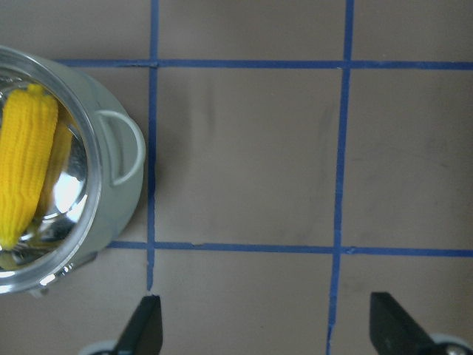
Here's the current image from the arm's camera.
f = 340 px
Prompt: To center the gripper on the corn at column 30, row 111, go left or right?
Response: My answer: left.

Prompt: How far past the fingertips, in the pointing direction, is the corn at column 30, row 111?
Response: Still 7.9 in.

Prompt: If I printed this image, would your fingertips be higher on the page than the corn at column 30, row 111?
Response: No.

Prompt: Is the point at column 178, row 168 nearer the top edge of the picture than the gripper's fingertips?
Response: Yes.

